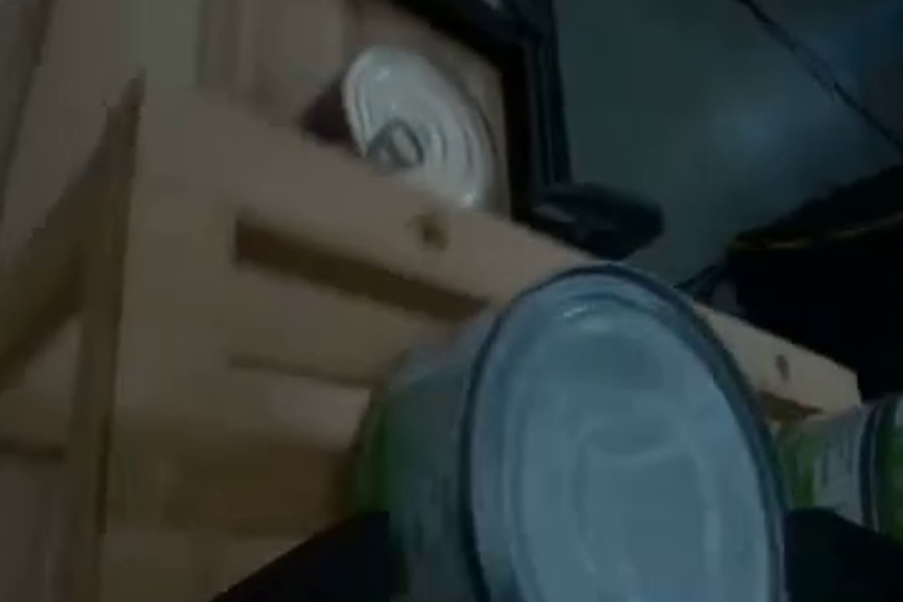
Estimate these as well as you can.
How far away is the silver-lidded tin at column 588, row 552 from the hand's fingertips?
Around 0.3 cm to the silver-lidded tin at column 588, row 552.
